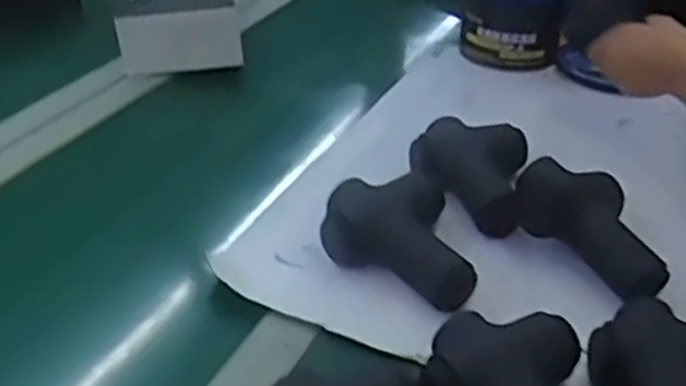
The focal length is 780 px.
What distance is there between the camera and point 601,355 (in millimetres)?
526

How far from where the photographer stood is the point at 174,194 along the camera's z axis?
3.038 feet

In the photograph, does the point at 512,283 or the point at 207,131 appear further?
the point at 207,131

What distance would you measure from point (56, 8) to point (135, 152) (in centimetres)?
27.3

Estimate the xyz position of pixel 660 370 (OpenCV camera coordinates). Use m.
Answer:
(0.211, 0.118, 0.510)

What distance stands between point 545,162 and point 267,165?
14.64 inches

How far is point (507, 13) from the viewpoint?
1.008m

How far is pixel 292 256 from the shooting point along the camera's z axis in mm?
649

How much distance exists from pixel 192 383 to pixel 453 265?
210 mm

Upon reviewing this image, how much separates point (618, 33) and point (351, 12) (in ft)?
1.520

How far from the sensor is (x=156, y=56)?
0.912 metres

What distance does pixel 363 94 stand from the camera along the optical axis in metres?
0.993

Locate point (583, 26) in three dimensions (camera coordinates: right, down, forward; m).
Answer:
(0.273, -0.188, 0.877)

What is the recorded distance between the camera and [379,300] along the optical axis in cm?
60.1

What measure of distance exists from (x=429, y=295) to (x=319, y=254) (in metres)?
0.103

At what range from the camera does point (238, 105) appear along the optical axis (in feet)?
3.145

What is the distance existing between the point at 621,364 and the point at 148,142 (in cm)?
61.2

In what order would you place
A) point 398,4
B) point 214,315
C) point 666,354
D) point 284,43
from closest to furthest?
1. point 666,354
2. point 214,315
3. point 284,43
4. point 398,4

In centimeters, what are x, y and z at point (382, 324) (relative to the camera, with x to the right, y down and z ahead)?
(3.0, 9.7, 57.9)

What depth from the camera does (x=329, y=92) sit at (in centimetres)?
100.1

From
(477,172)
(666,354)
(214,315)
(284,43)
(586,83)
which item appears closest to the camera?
(666,354)

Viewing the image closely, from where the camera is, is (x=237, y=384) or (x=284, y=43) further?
(x=284, y=43)

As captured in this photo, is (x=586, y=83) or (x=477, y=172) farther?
(x=586, y=83)
